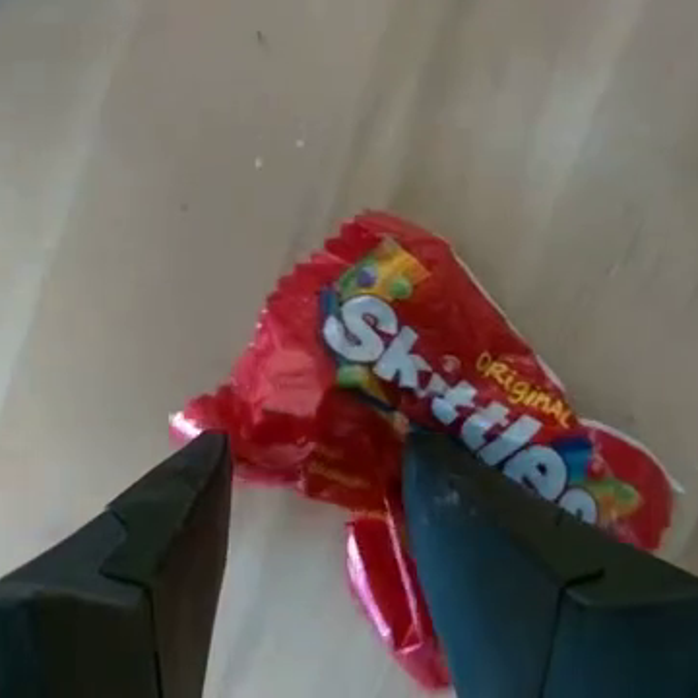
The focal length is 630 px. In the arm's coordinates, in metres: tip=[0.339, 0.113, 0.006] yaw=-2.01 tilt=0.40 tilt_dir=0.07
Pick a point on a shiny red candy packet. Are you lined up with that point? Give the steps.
Shiny red candy packet: pixel (388, 349)
Spot straight below the gripper: (323, 463)
Error right in the picture ≈ 0.012 m
Error up in the picture ≈ 0.020 m
Picture right, in the arm's axes = (cos(yaw), sin(yaw)) = (cos(-2.01), sin(-2.01)) = (-0.425, -0.905)
Picture up, in the arm's axes = (-sin(yaw), cos(yaw)) = (0.905, -0.425)
Move = error right · picture right + error up · picture up = 0.012 · (-0.425, -0.905) + 0.020 · (0.905, -0.425) = (0.013, -0.019) m
Target = tip + move = (0.339, 0.113) + (0.013, -0.019) = (0.352, 0.094) m
Length of the move = √(0.013² + (-0.019)²) = 0.023 m
Lined up (within 0.02 m)? 0.023 ≥ 0.02, so no
